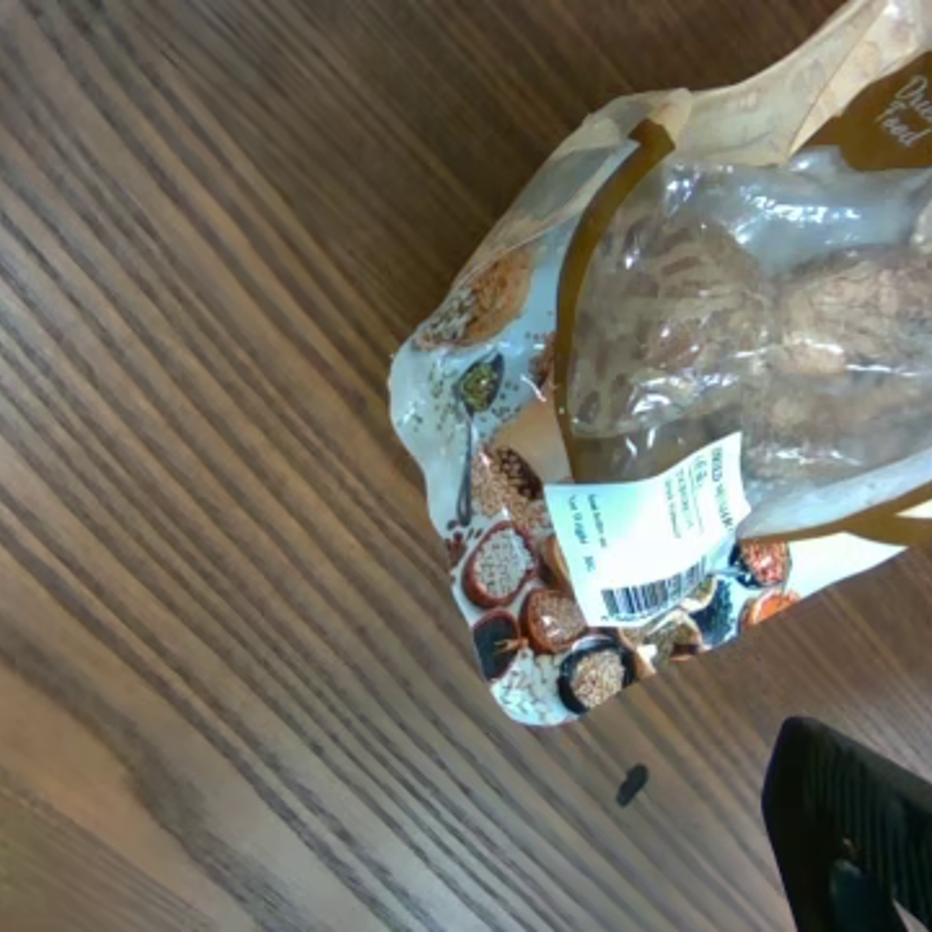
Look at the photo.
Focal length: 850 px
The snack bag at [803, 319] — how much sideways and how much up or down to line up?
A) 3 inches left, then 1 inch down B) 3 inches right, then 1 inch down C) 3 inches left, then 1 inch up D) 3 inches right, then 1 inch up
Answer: D
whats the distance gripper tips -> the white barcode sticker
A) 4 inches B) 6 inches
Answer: A
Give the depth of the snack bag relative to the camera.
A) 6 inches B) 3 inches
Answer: A
